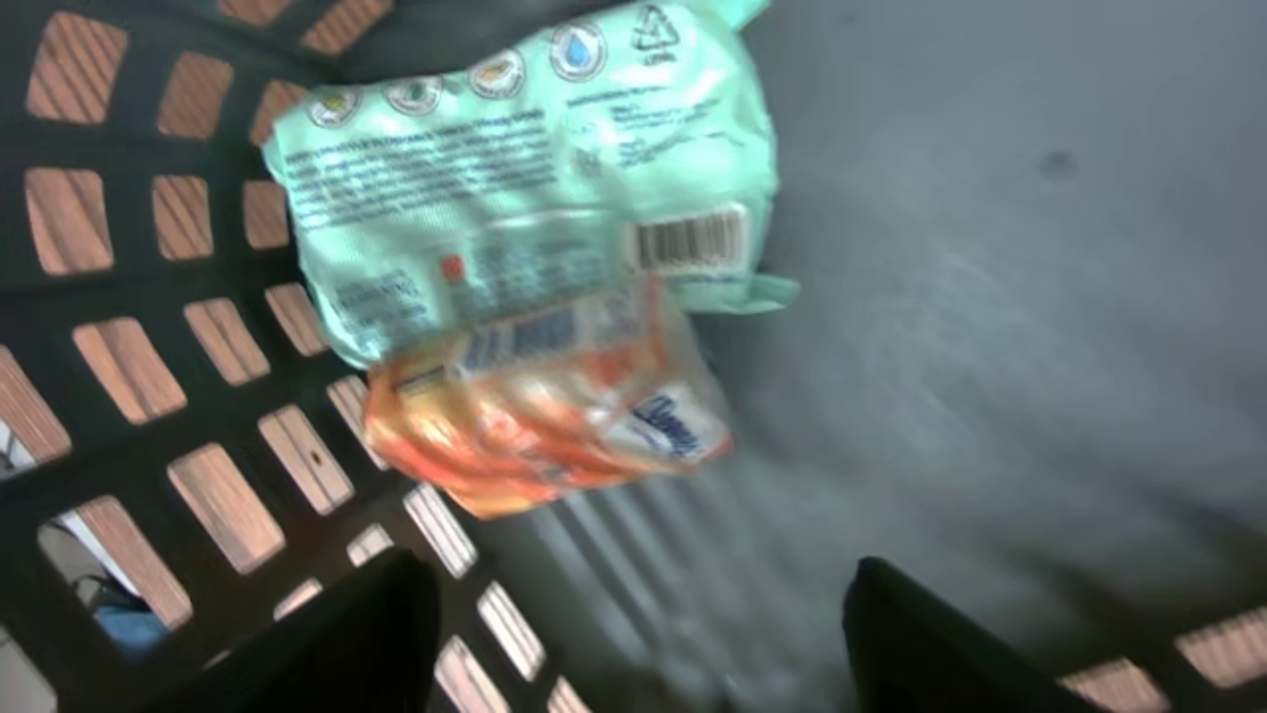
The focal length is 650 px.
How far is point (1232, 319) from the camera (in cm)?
15.2
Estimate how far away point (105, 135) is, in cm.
11.8
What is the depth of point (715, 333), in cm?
17.3
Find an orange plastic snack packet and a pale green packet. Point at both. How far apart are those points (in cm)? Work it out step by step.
Orange plastic snack packet: pixel (561, 403), depth ≈ 13.2 cm
Pale green packet: pixel (547, 171), depth ≈ 14.7 cm
Offset across the image ≈ 5.2 cm
Depth offset = 14.7 - 13.2 = 1.5 cm
Total distance = √(offset across the image² + depth offset²) = √(5.2² + 1.5²) = 5.4 cm
